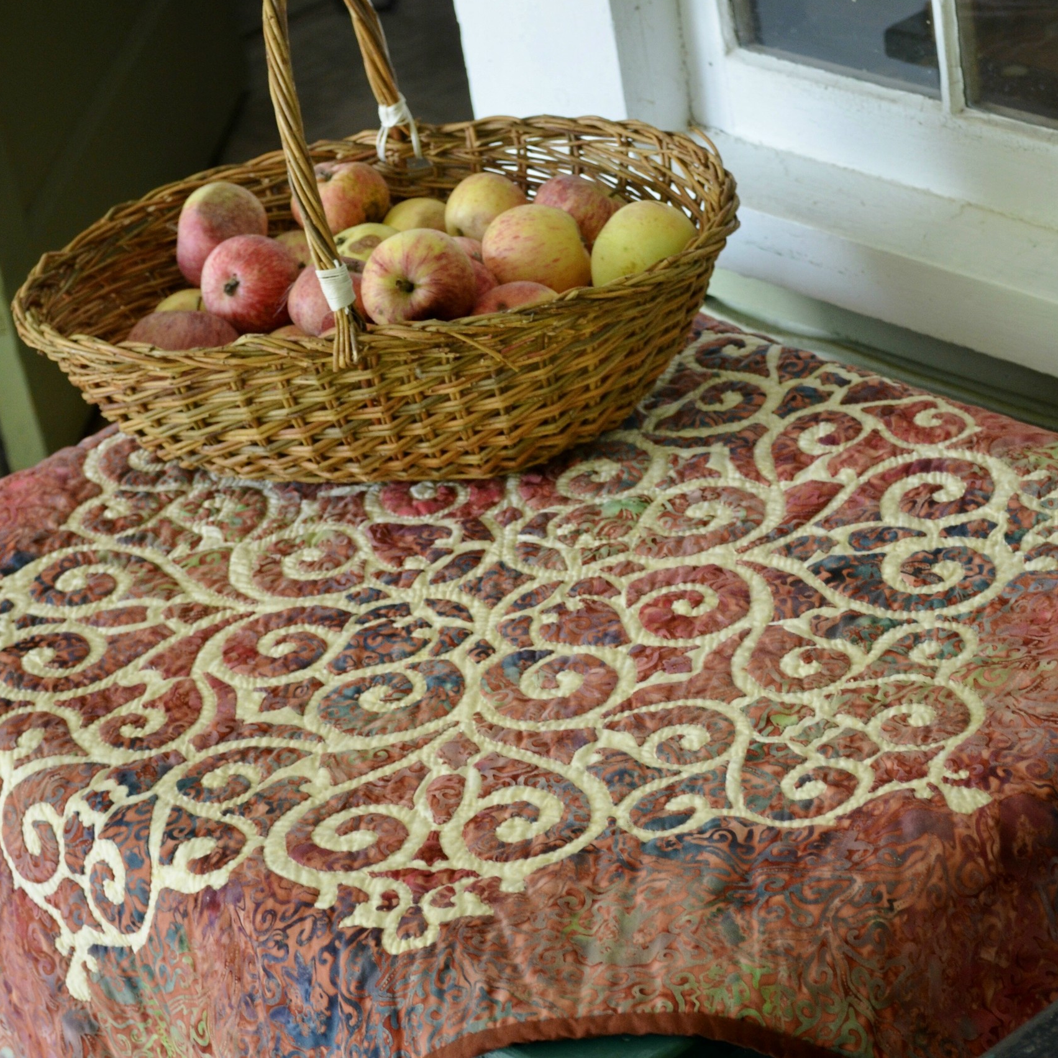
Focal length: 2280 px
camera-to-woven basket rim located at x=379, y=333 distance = 1.30 m
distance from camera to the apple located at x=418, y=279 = 1.37 m
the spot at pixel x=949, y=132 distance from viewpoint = 1.61 m
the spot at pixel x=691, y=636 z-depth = 1.25 m
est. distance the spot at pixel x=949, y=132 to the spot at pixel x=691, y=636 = 0.54 m
